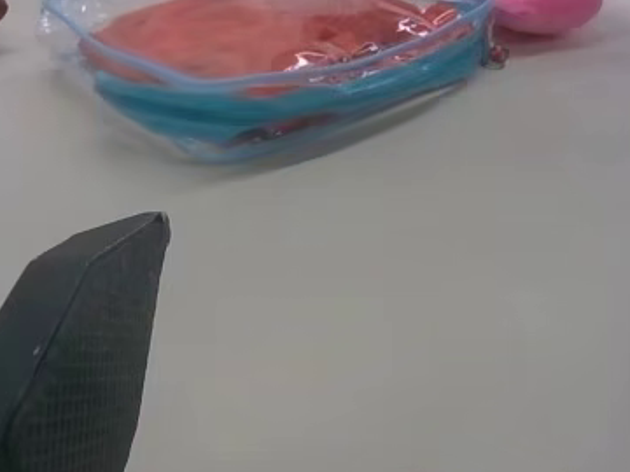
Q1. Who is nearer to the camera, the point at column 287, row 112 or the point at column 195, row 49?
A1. point at column 287, row 112

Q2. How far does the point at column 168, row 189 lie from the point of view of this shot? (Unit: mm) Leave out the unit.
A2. 312

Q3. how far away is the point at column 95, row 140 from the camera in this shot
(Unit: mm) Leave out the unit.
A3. 351

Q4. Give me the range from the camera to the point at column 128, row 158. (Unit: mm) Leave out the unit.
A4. 337

